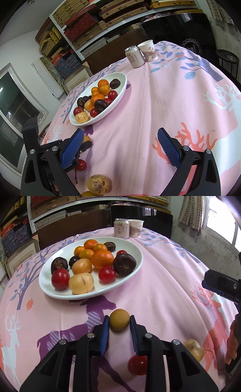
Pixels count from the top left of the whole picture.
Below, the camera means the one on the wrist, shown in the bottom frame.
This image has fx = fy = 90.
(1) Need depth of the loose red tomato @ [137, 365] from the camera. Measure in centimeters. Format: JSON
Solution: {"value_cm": 7.8}
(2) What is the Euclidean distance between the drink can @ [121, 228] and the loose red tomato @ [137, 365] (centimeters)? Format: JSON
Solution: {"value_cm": 40.1}
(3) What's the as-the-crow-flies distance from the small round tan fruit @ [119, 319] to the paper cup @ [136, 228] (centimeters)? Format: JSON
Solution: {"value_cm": 38.2}
